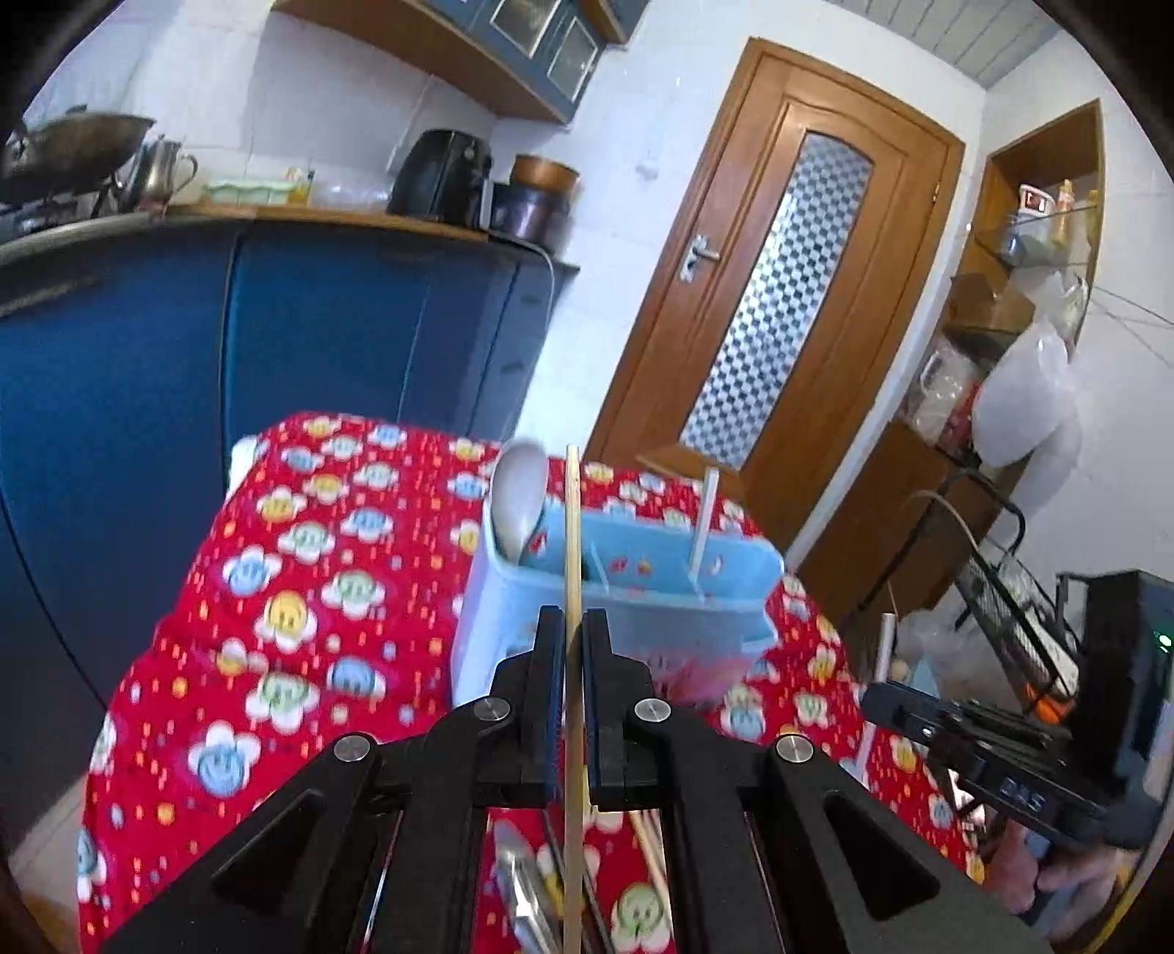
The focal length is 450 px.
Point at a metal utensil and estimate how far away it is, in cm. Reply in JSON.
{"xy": [519, 472], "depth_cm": 21.0}
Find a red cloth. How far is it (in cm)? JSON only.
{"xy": [312, 624], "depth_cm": 23.7}
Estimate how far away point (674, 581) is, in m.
0.28
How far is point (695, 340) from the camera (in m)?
1.44
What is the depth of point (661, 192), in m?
1.26
